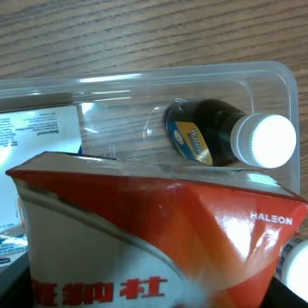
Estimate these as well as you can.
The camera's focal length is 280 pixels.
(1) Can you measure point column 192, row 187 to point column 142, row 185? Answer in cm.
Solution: 1.1 centimetres
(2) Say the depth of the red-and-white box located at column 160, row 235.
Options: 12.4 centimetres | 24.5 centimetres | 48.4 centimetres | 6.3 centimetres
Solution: 6.3 centimetres
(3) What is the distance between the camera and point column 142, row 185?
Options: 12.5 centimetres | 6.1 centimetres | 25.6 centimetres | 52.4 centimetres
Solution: 6.1 centimetres
